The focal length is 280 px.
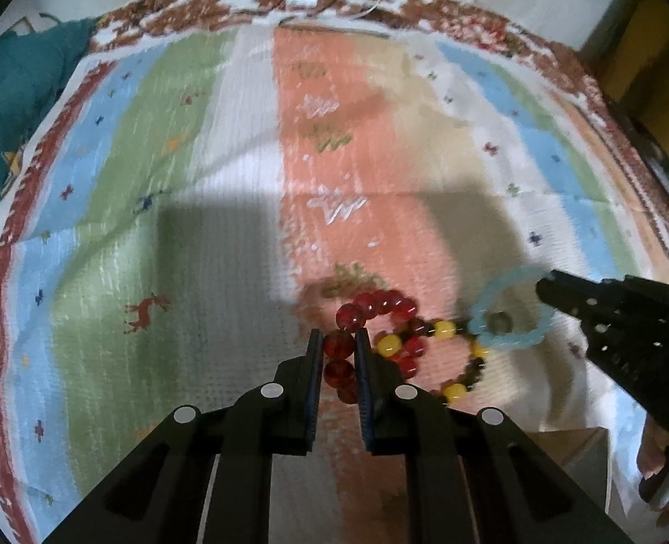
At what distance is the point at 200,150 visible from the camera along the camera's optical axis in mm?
205

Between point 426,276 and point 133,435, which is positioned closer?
point 133,435

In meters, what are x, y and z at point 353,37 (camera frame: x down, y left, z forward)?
(-0.380, -0.030, 0.341)

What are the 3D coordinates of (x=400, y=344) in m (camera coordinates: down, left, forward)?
(0.045, -0.041, 0.168)

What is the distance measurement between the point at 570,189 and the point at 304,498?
0.437 meters

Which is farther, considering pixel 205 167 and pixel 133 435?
pixel 205 167

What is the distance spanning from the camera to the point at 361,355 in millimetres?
98

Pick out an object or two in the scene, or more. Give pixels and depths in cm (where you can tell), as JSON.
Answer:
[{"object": "teal pillow", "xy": [5, 105]}, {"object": "striped cloth", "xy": [251, 151], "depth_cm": 20.1}, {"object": "yellow-and-dark bead bracelet", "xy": [444, 334]}, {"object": "red bead bracelet", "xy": [371, 305]}]

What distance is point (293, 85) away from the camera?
0.261 metres

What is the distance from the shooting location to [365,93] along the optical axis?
274 millimetres

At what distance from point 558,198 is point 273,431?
36.5 centimetres

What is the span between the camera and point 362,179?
8.61 inches

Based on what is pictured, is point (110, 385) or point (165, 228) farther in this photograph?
point (165, 228)

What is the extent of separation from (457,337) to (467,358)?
0.056ft

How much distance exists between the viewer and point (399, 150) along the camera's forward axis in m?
0.238

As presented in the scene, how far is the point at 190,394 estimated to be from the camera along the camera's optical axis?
13.8 centimetres

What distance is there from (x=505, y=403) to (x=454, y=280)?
0.101 meters

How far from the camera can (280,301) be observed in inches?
6.70
